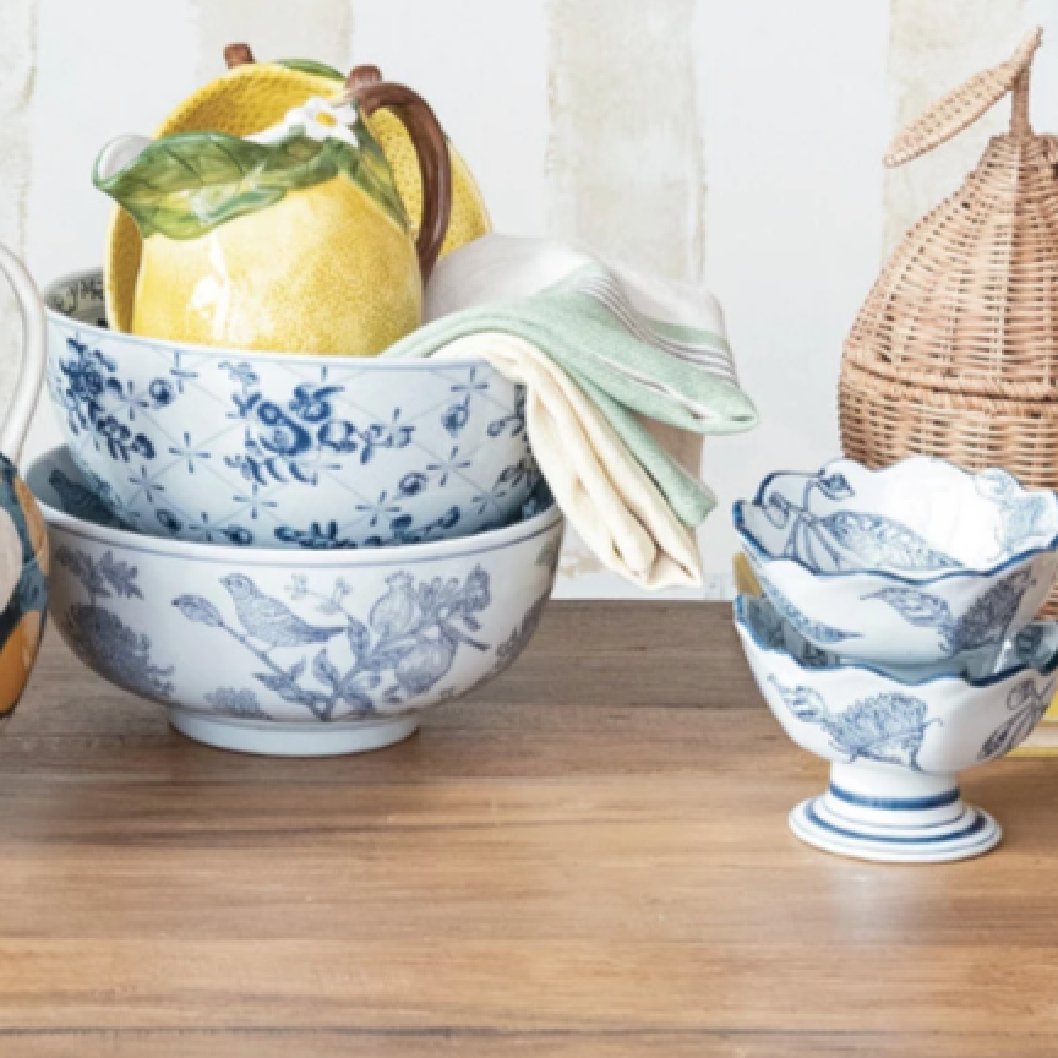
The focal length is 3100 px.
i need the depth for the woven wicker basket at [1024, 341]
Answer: Somewhere near 152.8 centimeters.
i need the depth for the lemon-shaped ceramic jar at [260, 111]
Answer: Somewhere near 157.0 centimeters.
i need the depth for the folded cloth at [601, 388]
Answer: Somewhere near 143.3 centimeters.
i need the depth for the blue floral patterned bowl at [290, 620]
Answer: Somewhere near 143.1 centimeters.
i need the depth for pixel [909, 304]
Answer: Somewhere near 155.8 centimeters.
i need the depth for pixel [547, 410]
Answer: Somewhere near 143.4 centimeters.
